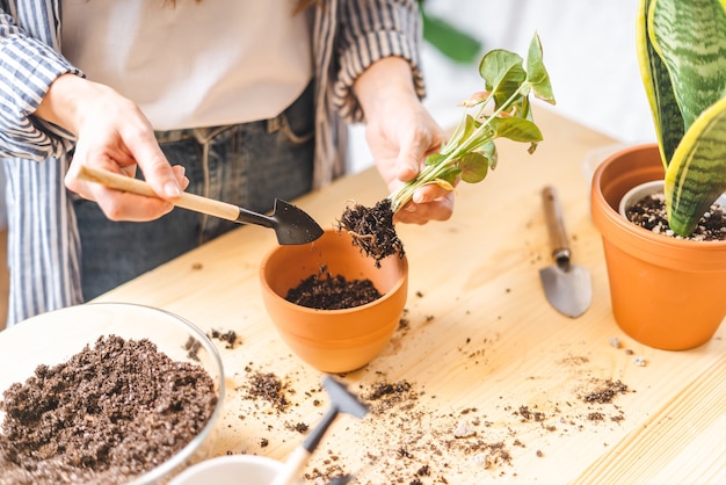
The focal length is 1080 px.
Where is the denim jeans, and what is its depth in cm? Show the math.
Location: (209, 175)
Opposite edges: (81, 270), (313, 122)
Apparent size = √((313 − 81)² + (270 − 122)²) = 275 px
Actual size ≈ 30.2 cm
Depth = focal length × actual size ÷ apparent size = 1080 × 30.2 ÷ 275 = 118.6 cm
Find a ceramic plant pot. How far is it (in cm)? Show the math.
Location: (333, 325)
Opposite edges: (261, 265), (392, 333)
Apparent size = √((392 − 261)² + (333 − 265)²) = 148 px
Actual size ≈ 12.8 cm
Depth = focal length × actual size ÷ apparent size = 1080 × 12.8 ÷ 148 = 93.4 cm
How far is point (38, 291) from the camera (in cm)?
108.9
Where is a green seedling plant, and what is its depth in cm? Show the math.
Location: (463, 145)
Opposite edges: (361, 247), (542, 62)
Apparent size = √((542 − 361)² + (247 − 62)²) = 259 px
Actual size ≈ 22.5 cm
Depth = focal length × actual size ÷ apparent size = 1080 × 22.5 ÷ 259 = 93.8 cm
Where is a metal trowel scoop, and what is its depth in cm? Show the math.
Location: (280, 217)
Opposite edges: (80, 173), (321, 233)
Apparent size = √((321 − 80)² + (233 − 173)²) = 248 px
Actual size ≈ 21.8 cm
Depth = focal length × actual size ÷ apparent size = 1080 × 21.8 ÷ 248 = 94.9 cm
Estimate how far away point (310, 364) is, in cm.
96.9
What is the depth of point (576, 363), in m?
0.975
